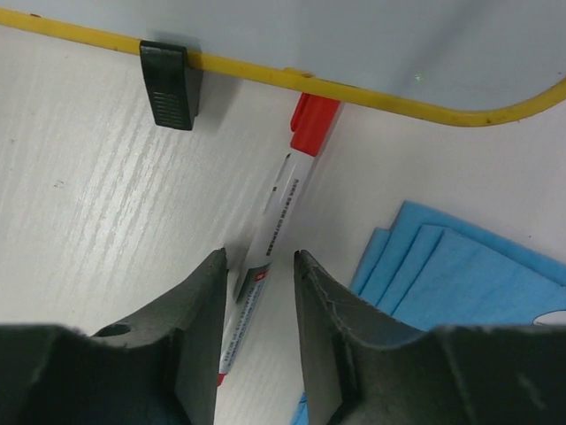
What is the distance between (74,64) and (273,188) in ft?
0.288

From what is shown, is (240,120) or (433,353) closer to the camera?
(433,353)

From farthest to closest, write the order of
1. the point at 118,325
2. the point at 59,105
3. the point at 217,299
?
the point at 59,105, the point at 217,299, the point at 118,325

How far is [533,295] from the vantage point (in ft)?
0.498

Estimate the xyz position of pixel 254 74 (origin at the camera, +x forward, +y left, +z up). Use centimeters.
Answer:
(11.5, 0.9, 4.1)

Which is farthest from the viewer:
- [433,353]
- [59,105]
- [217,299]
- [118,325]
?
[59,105]

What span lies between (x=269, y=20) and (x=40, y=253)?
0.127 metres

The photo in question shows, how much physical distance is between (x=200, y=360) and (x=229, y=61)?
0.082 metres

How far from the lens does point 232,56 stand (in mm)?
110

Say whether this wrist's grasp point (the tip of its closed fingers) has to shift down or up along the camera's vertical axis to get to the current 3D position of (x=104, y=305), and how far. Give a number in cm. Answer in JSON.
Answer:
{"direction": "down", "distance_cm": 2.1}

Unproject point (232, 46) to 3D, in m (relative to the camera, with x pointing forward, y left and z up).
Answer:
(0.107, 0.014, 0.047)

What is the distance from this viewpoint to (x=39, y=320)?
0.507 ft

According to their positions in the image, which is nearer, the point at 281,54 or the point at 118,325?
the point at 118,325

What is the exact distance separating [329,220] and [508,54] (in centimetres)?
7.8

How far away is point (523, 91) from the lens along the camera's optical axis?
108 millimetres

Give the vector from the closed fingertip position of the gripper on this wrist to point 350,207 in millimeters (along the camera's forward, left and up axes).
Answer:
(1, -35, 19)

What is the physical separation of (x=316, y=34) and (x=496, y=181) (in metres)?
0.095

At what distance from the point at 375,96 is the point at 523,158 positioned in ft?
0.242

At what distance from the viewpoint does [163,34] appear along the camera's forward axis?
10.6 centimetres

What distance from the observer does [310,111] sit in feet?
0.445

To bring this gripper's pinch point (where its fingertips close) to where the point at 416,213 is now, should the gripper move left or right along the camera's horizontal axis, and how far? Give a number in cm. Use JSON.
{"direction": "right", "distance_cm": 6.0}

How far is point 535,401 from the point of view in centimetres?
3.2

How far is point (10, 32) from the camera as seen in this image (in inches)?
5.33

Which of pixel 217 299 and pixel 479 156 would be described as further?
pixel 479 156

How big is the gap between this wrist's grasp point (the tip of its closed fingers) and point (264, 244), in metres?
0.005

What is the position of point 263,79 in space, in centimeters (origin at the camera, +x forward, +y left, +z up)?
(11.6, 0.6, 4.0)

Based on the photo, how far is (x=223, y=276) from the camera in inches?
4.39
